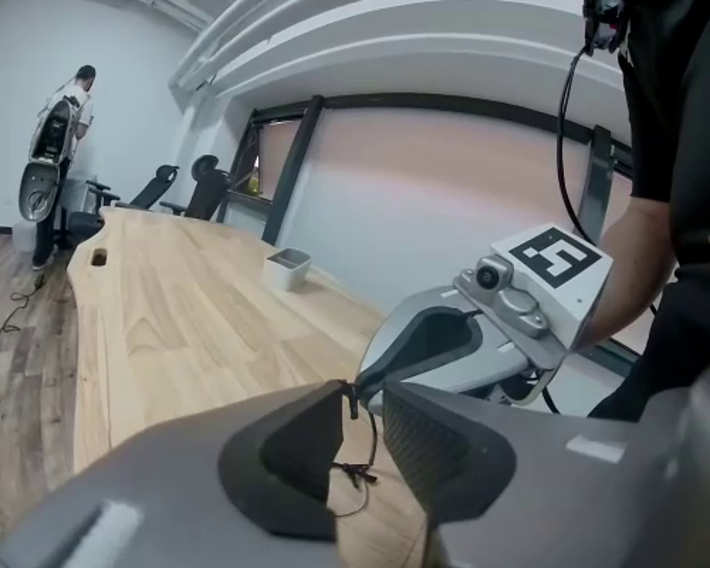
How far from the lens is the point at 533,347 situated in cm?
11.0

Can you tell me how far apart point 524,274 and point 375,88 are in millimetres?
1519

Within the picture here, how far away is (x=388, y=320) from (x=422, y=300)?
0.035m

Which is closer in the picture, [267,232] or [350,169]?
[350,169]

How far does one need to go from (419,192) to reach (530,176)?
0.553m

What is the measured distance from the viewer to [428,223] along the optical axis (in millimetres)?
1033

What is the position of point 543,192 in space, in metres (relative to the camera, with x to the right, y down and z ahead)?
(0.852, -0.414, 0.733)

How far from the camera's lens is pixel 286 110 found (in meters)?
1.526

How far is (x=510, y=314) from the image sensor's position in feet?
0.416

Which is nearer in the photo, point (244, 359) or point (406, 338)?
point (406, 338)

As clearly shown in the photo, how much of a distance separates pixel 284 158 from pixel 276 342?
6.221 ft

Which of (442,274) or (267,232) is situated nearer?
(442,274)

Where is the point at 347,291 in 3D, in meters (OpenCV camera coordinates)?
(-0.027, 0.027, 0.745)

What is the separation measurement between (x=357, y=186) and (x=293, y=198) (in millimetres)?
572

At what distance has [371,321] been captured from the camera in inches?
22.13

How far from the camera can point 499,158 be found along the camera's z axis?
2.701ft

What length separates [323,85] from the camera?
1.151 meters

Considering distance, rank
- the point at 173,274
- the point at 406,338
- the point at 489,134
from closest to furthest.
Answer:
the point at 406,338
the point at 173,274
the point at 489,134

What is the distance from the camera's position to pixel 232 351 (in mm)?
270

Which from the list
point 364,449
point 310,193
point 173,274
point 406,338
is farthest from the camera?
point 310,193

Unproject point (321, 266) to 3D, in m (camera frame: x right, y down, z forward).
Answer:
(-0.222, -0.118, 1.407)

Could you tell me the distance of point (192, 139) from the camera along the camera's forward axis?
75.54 inches

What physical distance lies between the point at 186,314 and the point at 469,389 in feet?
1.269
